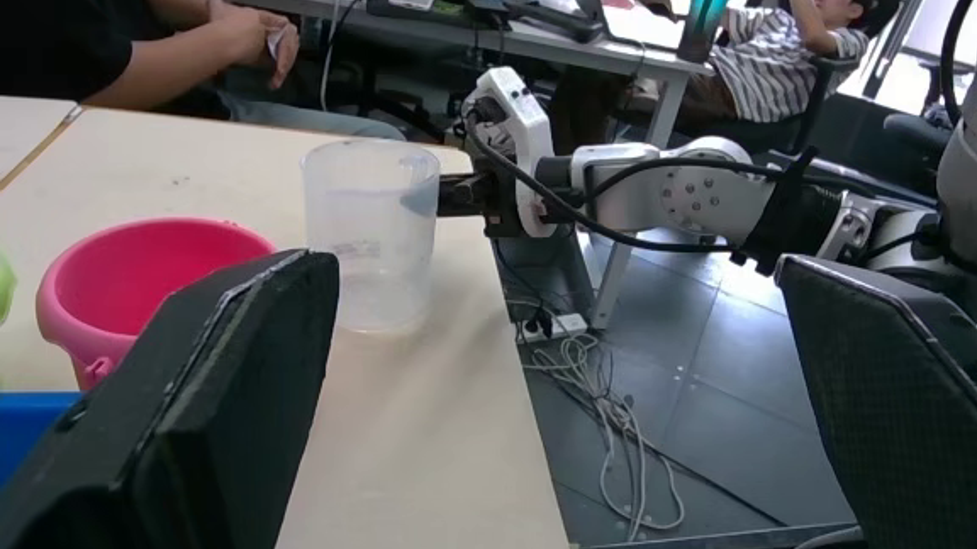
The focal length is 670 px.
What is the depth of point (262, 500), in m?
0.072
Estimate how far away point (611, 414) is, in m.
1.393
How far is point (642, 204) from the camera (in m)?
0.436
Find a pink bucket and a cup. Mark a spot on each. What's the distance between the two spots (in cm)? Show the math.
Pink bucket: pixel (104, 288), depth ≈ 33.4 cm
Cup: pixel (379, 227), depth ≈ 41.5 cm
Difference across the image ≈ 12.4 cm
Depth difference = 41.5 - 33.4 = 8.1 cm
Total distance = √(difference across the image² + depth difference²) = √(12.4² + 8.1²) = 14.8 cm
